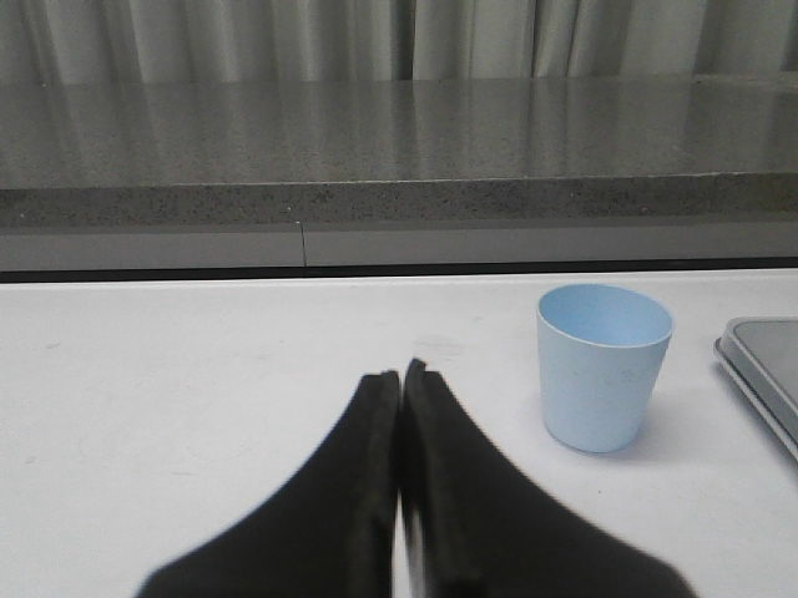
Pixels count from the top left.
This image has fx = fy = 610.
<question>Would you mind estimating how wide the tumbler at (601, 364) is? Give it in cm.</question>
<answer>About 6.6cm</answer>
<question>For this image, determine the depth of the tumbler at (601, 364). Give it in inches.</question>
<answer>About 13.1in</answer>
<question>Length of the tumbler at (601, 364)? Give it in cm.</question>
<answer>About 10.3cm</answer>
